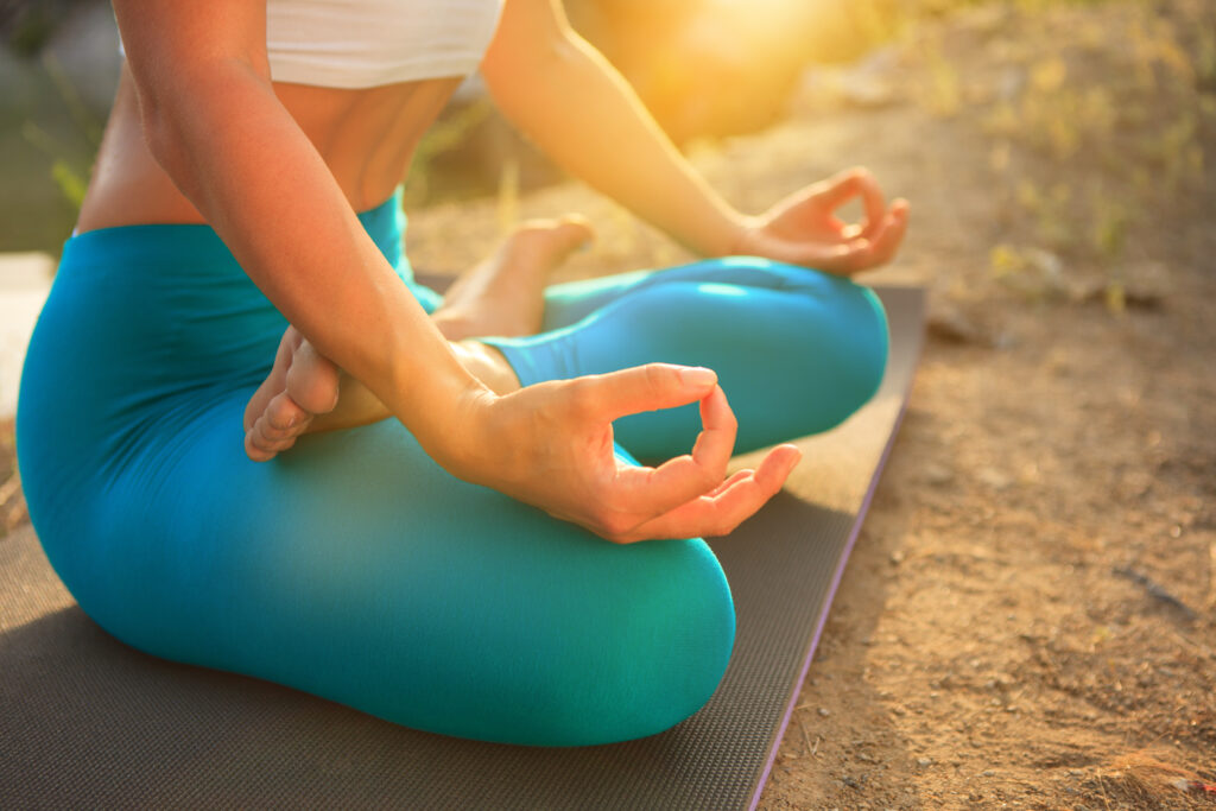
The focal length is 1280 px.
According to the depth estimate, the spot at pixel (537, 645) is 806 millimeters from the camera.
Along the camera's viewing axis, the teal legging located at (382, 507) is 842 millimeters out.
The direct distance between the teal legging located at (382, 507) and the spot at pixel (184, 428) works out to 188 millimeters.
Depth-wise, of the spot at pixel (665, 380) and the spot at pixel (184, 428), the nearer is the spot at pixel (665, 380).
